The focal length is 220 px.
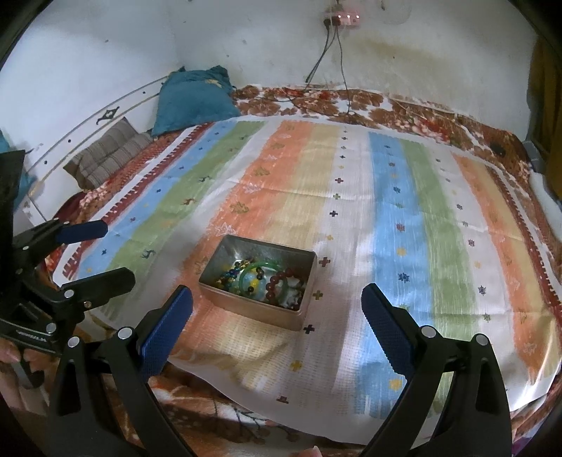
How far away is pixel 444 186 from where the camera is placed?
456 mm

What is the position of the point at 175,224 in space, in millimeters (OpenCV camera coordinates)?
(-227, -12, 425)

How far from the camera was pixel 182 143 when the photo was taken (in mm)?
713

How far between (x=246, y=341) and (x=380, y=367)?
0.19 meters

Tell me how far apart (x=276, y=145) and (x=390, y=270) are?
476 millimetres

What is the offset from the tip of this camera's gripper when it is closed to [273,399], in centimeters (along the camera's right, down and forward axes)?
(-0.9, 14.9, 5.4)

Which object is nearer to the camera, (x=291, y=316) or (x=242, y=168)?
(x=291, y=316)

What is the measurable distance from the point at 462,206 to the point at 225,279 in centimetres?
57.7

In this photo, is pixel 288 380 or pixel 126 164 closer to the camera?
pixel 288 380

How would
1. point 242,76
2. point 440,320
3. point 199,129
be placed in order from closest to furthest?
point 440,320 < point 199,129 < point 242,76

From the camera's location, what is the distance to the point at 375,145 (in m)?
0.60

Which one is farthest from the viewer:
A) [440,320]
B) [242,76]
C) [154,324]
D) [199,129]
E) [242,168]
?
[242,76]

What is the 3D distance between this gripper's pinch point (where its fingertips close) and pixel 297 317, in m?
0.13

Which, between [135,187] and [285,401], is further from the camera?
[135,187]

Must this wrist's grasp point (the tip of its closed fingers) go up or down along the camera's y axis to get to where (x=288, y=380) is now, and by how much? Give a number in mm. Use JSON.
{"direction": "down", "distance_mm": 142}

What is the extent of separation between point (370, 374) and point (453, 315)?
17.5 centimetres

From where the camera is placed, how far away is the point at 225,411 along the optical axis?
0.14 m

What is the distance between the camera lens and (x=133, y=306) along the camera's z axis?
29.3 cm

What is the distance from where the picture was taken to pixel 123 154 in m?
0.66

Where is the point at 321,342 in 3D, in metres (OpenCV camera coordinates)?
(0.054, 0.148, 0.254)

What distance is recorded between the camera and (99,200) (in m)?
0.51

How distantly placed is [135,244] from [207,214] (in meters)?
0.18

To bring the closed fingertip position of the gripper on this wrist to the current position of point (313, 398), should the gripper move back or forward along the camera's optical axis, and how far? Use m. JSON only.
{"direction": "forward", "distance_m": 0.062}

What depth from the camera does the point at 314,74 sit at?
86.7 cm

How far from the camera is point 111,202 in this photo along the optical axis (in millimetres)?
502

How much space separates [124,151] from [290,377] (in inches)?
36.64

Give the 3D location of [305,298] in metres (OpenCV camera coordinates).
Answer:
(0.029, 0.082, 0.248)
